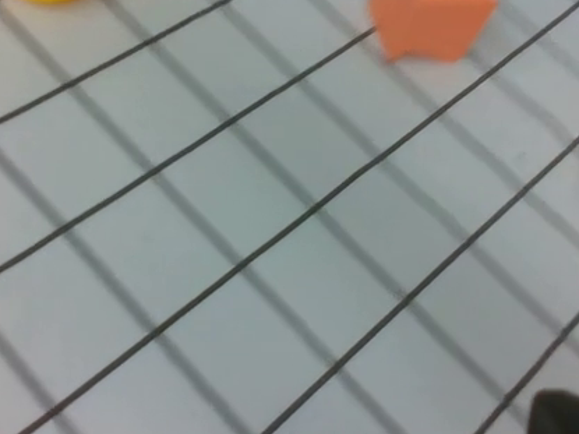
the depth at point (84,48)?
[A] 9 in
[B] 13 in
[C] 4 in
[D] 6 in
[B]
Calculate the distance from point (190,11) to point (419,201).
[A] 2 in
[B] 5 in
[B]
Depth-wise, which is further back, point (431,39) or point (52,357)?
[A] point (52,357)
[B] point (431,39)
[B]
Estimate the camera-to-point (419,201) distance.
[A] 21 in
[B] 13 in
[B]
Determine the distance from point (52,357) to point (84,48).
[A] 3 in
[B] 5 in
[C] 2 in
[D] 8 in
[B]
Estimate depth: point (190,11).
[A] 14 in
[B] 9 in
[A]
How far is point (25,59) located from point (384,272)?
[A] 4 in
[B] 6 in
[B]
